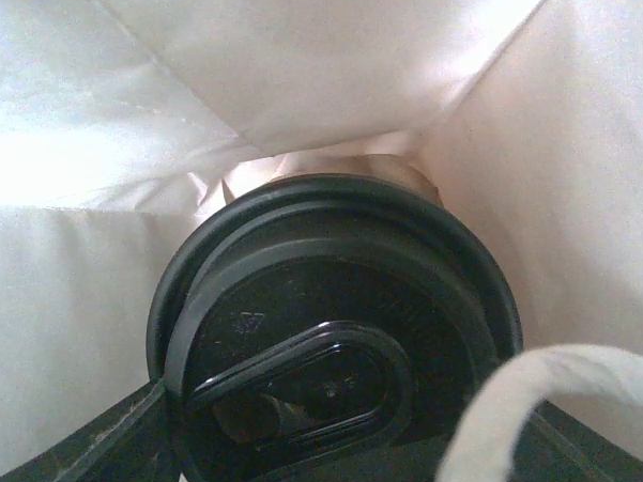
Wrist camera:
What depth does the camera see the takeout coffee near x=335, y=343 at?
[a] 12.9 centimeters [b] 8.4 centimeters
b
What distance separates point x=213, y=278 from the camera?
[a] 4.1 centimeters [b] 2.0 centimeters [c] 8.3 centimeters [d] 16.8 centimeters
c
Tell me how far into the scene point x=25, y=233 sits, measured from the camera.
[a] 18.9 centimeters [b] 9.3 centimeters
a
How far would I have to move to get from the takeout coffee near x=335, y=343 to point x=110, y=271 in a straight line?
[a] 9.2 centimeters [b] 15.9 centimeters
b
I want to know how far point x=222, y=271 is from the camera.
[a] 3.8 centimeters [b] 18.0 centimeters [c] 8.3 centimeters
c
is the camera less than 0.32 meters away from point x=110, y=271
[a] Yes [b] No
a
